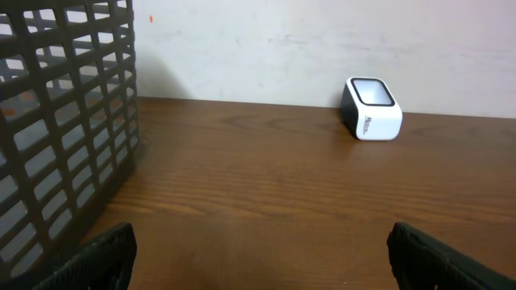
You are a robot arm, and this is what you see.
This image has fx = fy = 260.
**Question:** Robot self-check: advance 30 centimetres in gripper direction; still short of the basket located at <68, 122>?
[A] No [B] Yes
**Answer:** A

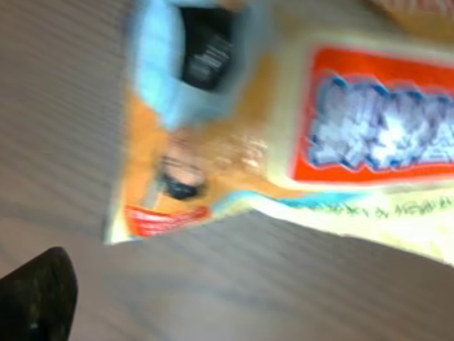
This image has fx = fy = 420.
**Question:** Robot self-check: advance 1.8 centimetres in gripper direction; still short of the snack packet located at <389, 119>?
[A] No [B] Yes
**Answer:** B

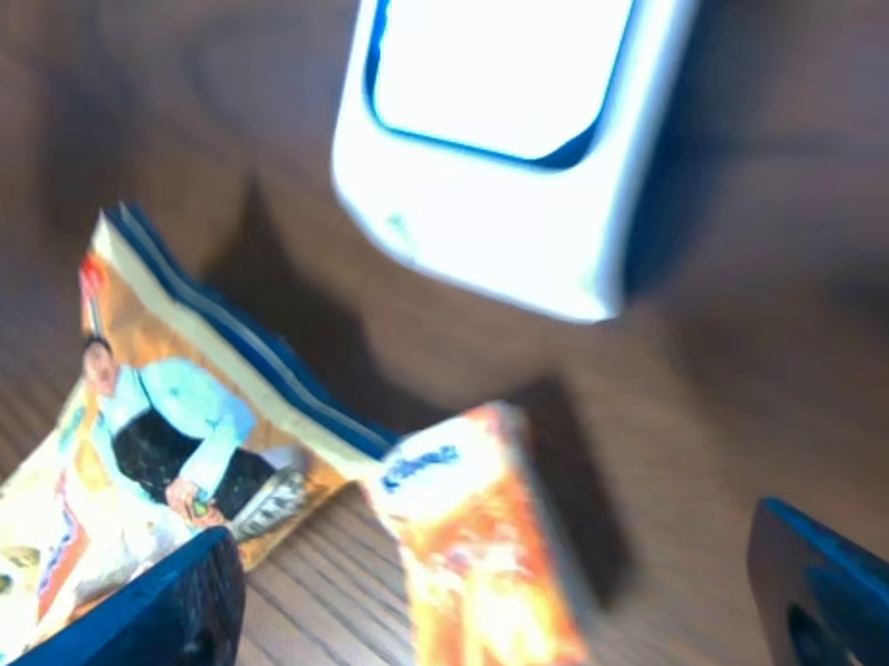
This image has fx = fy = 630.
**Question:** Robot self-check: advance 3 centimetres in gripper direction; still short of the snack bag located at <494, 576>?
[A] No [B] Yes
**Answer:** B

